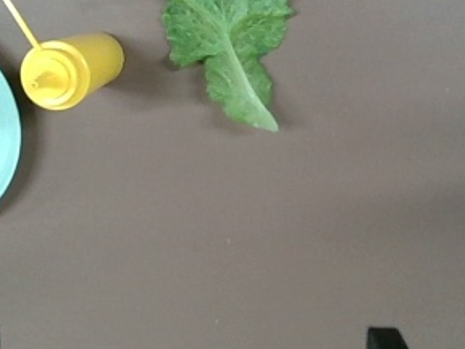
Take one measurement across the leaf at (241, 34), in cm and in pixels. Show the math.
True span ~ 10.4 cm
Edge pixels: (167, 34), (284, 34)
Span in pixels = 284 - 167 = 117 px
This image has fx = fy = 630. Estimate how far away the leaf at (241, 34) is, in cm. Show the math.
Distance from the camera = focal length * true span / span in pixels = 630 * 10.4 / 117 = 56.0 cm
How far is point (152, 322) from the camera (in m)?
0.605
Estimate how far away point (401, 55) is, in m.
0.557
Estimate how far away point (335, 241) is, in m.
0.587
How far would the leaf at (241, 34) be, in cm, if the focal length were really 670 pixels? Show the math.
Distance from the camera = focal length * true span / span in pixels = 670 * 10.4 / 117 = 59.6 cm
